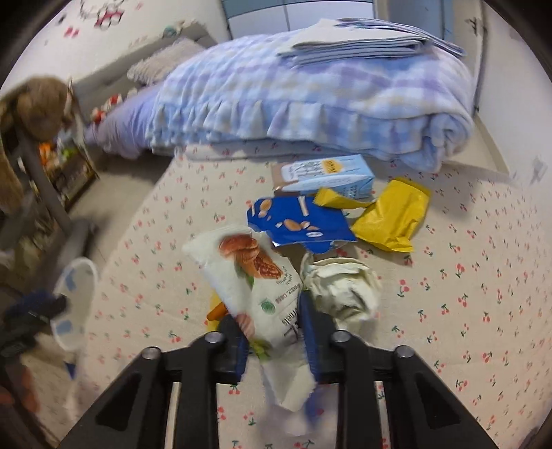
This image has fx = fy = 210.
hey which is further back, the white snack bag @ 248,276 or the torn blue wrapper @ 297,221 torn blue wrapper
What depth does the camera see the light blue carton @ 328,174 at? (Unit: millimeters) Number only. 226
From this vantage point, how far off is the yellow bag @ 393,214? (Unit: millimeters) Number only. 206
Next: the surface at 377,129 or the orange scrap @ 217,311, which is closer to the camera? orange scrap @ 217,311
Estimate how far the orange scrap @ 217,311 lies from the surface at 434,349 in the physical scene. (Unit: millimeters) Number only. 202
